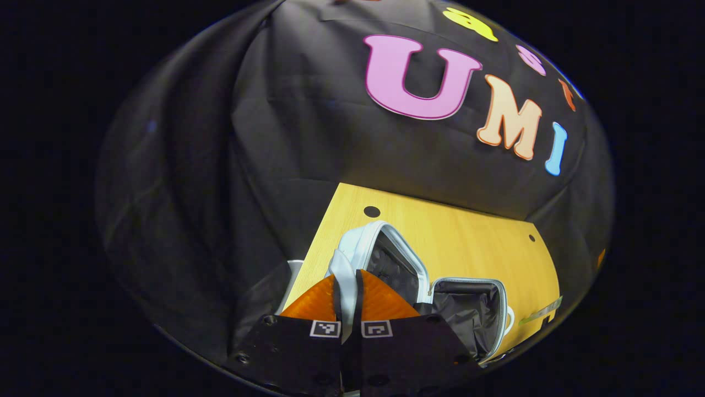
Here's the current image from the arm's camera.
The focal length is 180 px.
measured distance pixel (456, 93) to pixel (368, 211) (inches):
19.8
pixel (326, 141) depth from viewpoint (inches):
20.6
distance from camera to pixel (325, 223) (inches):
19.5
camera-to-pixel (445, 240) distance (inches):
19.7
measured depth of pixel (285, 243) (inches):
34.8
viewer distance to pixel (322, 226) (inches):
19.0
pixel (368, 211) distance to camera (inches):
22.0
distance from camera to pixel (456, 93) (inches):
13.3
